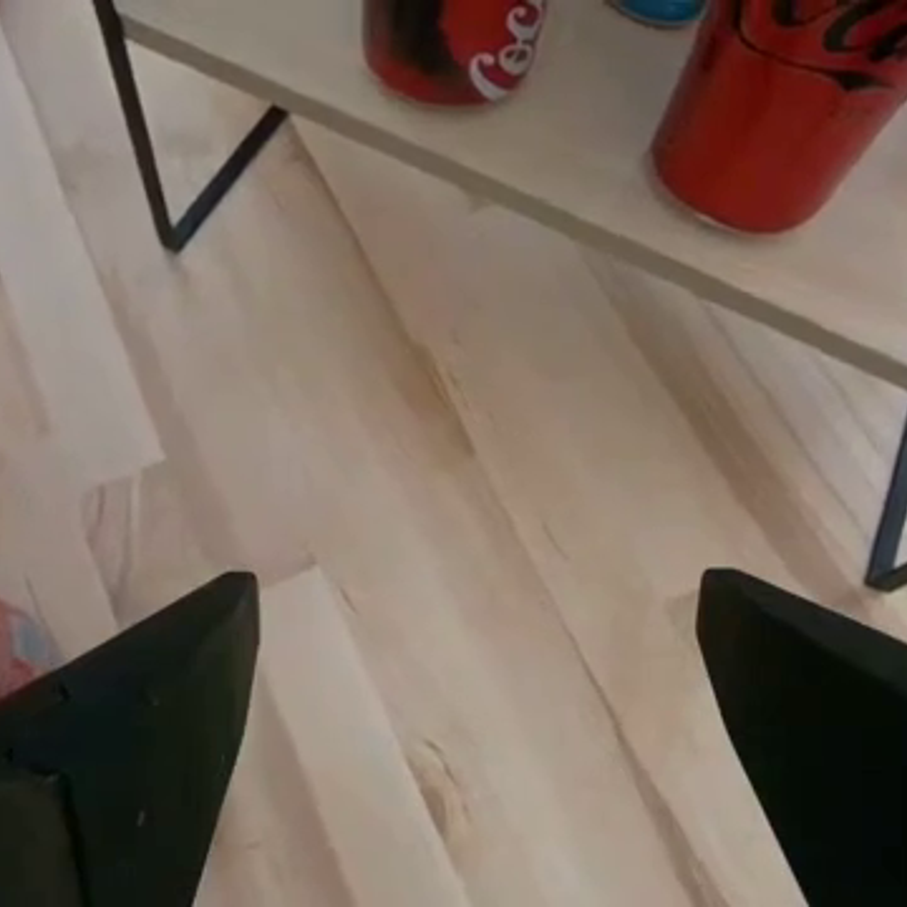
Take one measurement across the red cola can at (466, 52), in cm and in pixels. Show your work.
Actual span ≈ 6.1 cm
Endpoints: (366, 52), (535, 52)
Apparent span = 535 − 366 = 169 px
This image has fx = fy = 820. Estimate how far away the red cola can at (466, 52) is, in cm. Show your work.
Depth = focal length × actual span / apparent span = 820 × 6.1 / 169 = 29.6 cm
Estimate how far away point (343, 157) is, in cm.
48.0
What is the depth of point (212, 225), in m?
0.45
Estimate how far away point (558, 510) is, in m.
0.40
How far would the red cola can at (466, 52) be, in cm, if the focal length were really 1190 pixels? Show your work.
Depth = focal length × actual span / apparent span = 1190 × 6.1 / 169 = 43.0 cm
